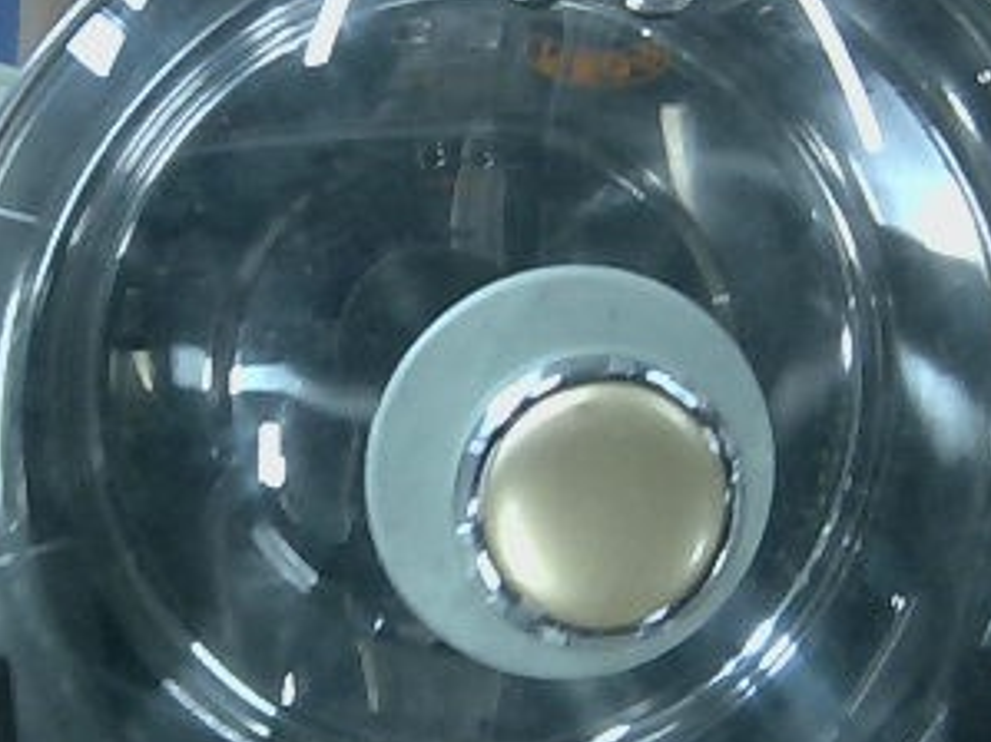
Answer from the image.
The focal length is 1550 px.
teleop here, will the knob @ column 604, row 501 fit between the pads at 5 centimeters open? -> yes
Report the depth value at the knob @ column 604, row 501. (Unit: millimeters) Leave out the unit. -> 237
